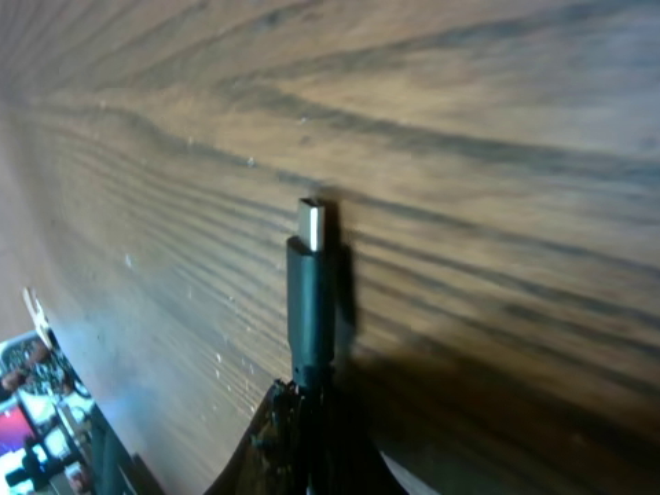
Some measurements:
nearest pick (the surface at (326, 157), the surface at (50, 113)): The surface at (326, 157)
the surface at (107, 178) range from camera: 16.3 centimeters
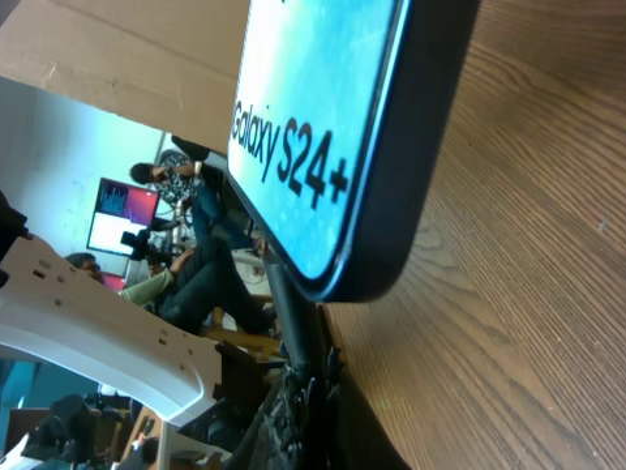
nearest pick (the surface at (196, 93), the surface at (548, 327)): The surface at (548, 327)
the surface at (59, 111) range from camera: 356.0 centimeters
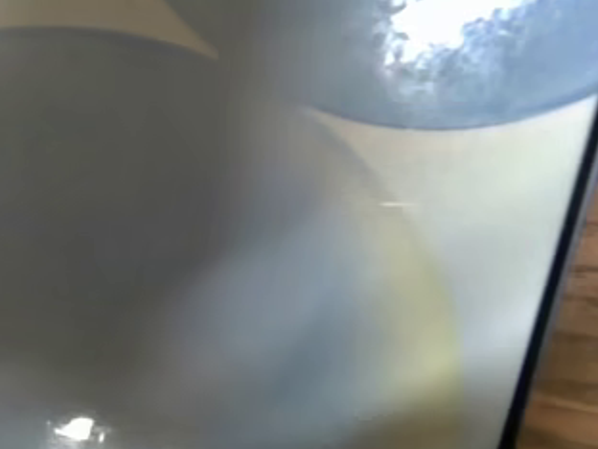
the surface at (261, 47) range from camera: 6.5 centimeters
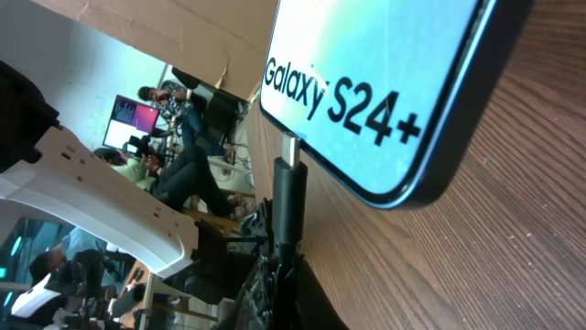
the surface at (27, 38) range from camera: 313.6 centimeters
